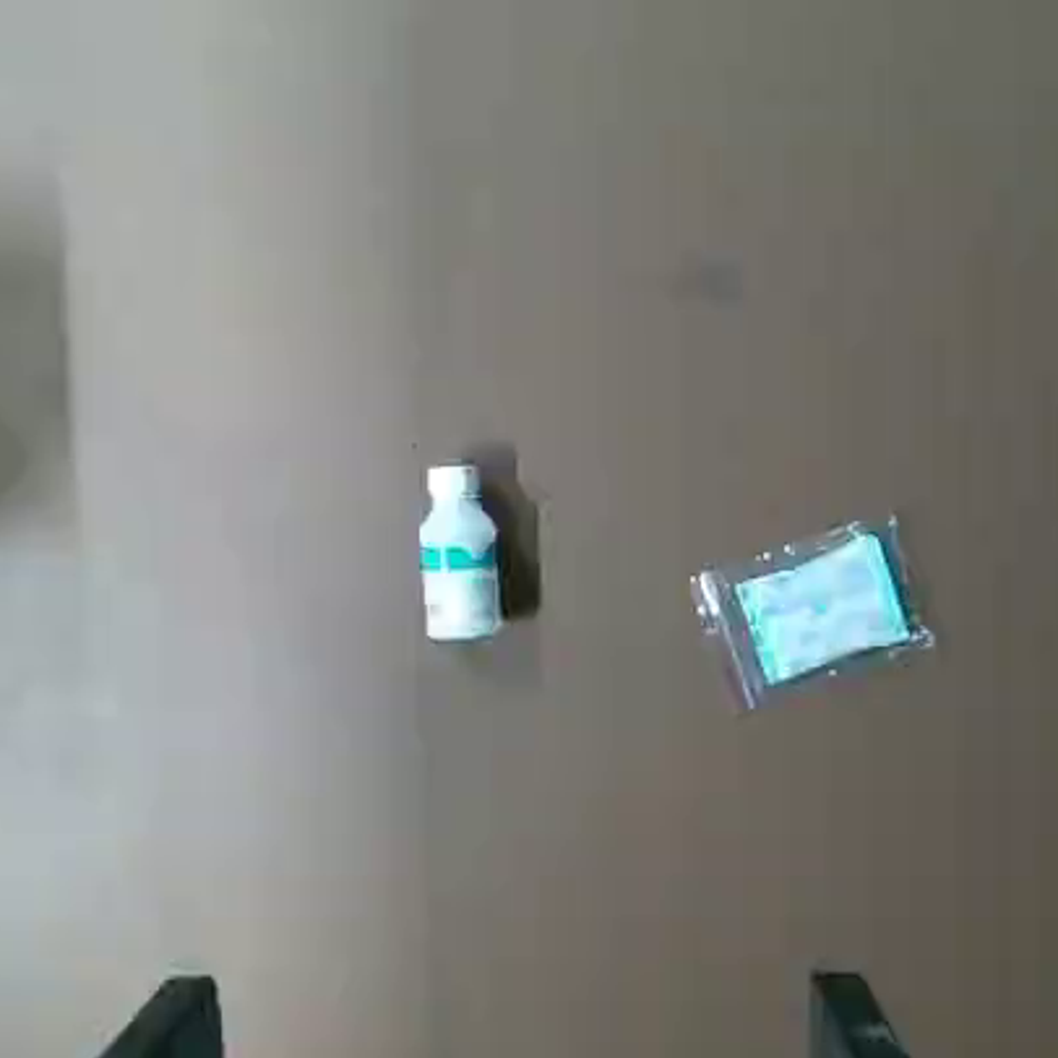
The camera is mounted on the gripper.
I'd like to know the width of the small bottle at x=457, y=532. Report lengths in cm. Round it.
4 centimeters.
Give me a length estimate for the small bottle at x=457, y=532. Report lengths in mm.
100 millimeters.
